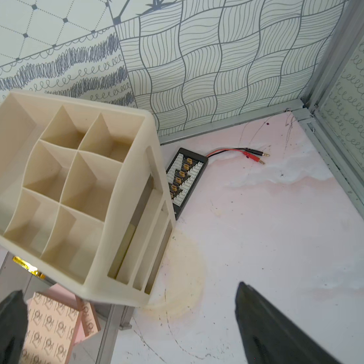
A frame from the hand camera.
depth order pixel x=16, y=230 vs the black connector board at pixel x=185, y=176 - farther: the black connector board at pixel x=185, y=176
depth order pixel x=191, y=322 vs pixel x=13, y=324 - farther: pixel x=191, y=322
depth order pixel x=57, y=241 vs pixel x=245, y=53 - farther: pixel x=245, y=53
